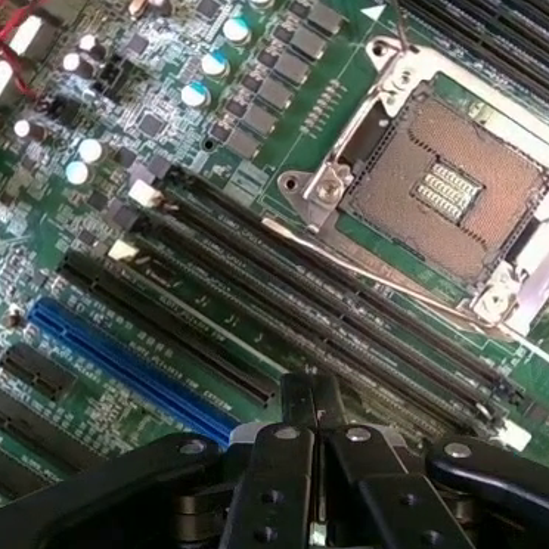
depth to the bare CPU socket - 20 cm
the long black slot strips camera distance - 21 cm
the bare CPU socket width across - 6 cm
